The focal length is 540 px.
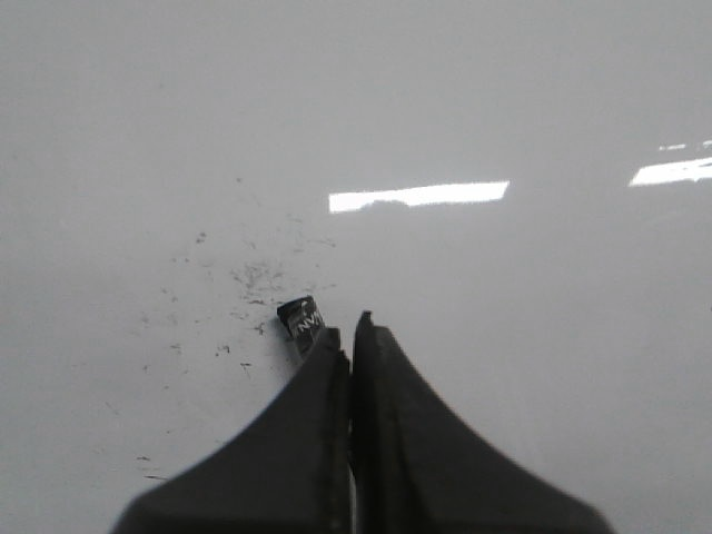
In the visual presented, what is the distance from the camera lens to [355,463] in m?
0.11

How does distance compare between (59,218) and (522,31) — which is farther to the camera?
(522,31)

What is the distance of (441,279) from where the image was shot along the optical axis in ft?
1.12

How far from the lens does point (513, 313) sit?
0.35 m

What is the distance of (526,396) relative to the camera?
1.153 feet

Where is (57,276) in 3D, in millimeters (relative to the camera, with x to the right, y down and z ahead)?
(-174, 20, 320)

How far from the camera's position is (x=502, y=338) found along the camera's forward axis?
0.35 m

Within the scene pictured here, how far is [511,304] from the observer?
349 millimetres

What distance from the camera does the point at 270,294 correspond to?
33.1cm

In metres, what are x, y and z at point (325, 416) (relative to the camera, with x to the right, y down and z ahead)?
(-0.005, 0.027, 0.083)

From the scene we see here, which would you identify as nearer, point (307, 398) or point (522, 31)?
point (307, 398)

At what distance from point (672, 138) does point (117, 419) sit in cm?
38.7

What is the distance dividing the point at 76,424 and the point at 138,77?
0.676 ft

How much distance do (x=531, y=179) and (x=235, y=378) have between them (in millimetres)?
222

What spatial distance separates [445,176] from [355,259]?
0.08m

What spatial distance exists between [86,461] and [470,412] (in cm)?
23.1

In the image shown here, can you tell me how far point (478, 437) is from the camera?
0.257 ft

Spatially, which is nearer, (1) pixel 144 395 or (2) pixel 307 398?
(2) pixel 307 398

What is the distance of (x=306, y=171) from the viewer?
1.090 feet

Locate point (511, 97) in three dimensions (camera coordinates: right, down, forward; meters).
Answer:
(0.097, -0.091, 0.344)

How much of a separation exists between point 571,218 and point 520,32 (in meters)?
0.12
